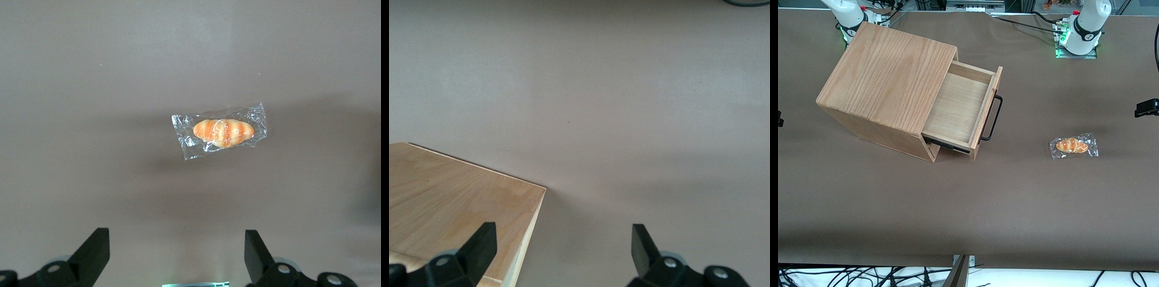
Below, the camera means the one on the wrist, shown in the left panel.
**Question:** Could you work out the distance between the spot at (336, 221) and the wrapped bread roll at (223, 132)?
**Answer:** 41.9cm.

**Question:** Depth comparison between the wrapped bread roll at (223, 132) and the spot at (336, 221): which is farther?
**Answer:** The spot at (336, 221).

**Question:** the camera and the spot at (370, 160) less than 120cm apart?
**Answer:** Yes.

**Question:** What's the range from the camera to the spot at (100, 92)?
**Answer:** 49.7cm.

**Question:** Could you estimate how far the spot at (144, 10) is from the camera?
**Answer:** 44.9cm.

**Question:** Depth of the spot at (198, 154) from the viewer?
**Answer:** 54.1cm.

